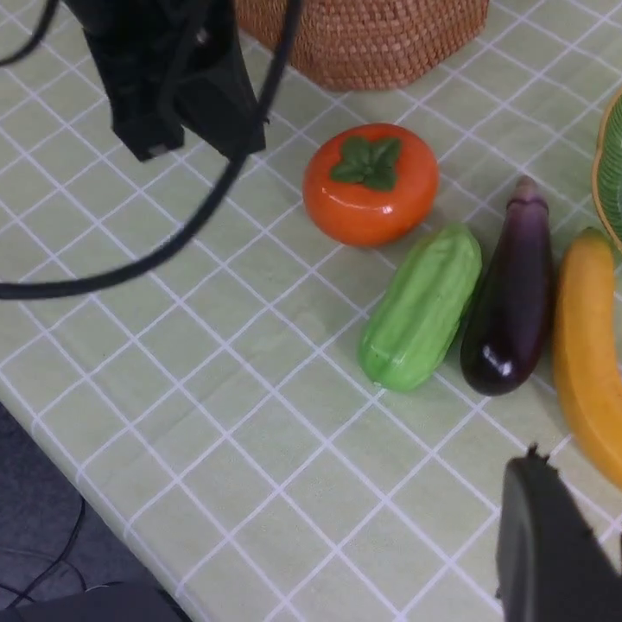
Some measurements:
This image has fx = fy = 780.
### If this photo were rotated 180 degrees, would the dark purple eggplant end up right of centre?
No.

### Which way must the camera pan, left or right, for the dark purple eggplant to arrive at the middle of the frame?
Right.

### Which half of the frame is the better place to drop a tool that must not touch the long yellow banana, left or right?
Left.

